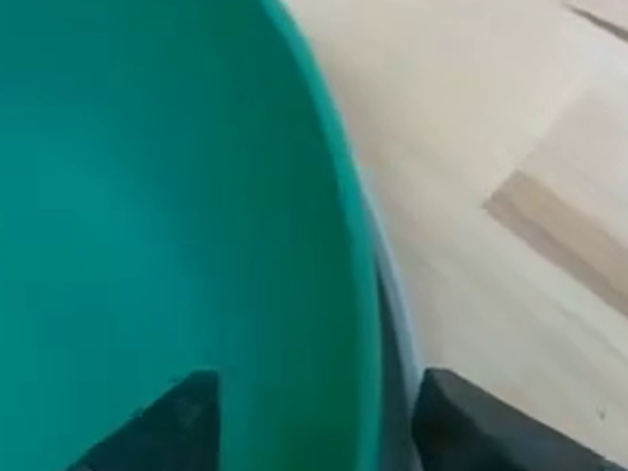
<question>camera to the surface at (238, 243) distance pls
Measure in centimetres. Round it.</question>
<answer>14 centimetres</answer>
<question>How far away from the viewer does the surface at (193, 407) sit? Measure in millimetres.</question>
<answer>88 millimetres</answer>
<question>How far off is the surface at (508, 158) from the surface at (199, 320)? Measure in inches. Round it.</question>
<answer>3 inches</answer>
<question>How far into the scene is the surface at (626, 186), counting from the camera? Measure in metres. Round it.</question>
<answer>0.13 metres</answer>
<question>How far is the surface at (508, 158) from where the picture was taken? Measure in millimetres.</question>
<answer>142 millimetres</answer>
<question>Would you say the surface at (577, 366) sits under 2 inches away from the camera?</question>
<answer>nope</answer>
